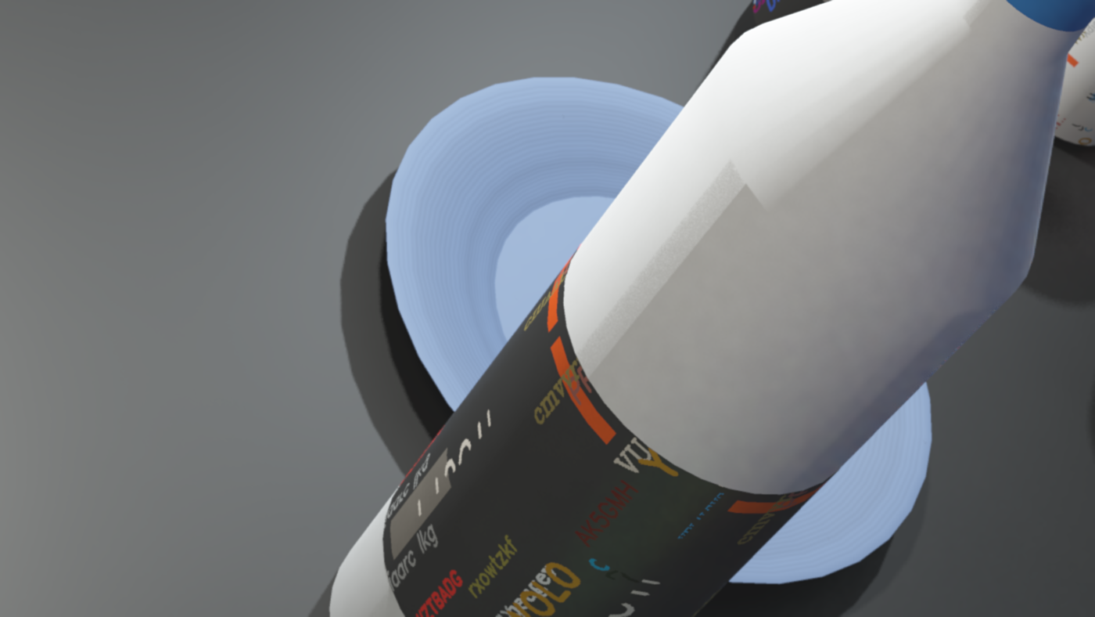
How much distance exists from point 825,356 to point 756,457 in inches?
1.59

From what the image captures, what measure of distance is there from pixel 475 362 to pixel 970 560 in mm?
202

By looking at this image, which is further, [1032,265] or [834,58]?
[1032,265]

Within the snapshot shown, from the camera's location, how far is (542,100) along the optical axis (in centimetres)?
84.3

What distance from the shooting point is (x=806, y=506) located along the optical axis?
30.90 inches

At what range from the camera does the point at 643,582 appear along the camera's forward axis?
0.596m

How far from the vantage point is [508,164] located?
0.820 meters

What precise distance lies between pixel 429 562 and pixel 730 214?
0.530ft

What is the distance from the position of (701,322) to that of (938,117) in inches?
2.97

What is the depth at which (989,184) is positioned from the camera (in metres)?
0.505

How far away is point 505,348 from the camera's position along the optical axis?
61.3 centimetres

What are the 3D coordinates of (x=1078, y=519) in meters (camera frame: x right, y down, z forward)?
(0.200, 0.079, 0.863)

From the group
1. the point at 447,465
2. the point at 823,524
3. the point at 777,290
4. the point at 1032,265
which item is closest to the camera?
the point at 777,290

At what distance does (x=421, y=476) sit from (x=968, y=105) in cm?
21.2

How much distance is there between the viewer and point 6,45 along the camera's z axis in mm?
759

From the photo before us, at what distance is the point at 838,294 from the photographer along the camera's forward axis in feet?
1.680

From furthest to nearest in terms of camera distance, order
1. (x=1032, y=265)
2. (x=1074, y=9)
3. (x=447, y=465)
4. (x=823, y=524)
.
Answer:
(x=1032, y=265), (x=823, y=524), (x=447, y=465), (x=1074, y=9)

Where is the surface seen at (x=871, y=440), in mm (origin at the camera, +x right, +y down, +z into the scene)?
(116, 47, 818)

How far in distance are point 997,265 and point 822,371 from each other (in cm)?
4.7

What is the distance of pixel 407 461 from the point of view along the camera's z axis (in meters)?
0.730

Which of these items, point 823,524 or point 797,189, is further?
point 823,524

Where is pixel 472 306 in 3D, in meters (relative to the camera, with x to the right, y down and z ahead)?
(-0.025, -0.001, 0.772)
